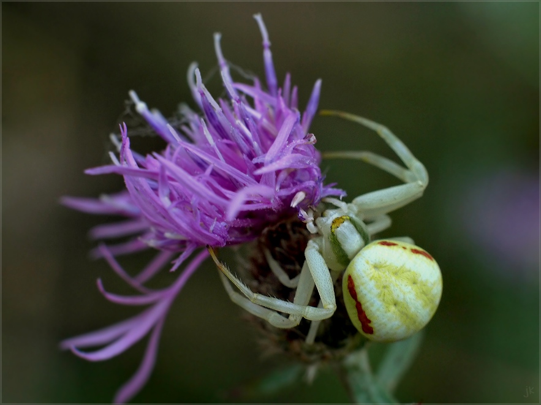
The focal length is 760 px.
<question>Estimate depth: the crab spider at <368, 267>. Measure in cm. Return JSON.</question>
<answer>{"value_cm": 5.0}</answer>
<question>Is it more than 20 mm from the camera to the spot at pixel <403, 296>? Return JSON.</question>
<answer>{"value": true}</answer>
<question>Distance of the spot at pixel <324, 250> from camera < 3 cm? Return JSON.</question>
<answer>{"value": false}</answer>
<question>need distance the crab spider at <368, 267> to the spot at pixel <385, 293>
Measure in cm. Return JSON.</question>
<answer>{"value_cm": 0.2}</answer>
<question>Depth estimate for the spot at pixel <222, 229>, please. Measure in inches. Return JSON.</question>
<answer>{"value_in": 2.0}</answer>
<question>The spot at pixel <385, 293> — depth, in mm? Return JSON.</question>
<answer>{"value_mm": 49}</answer>
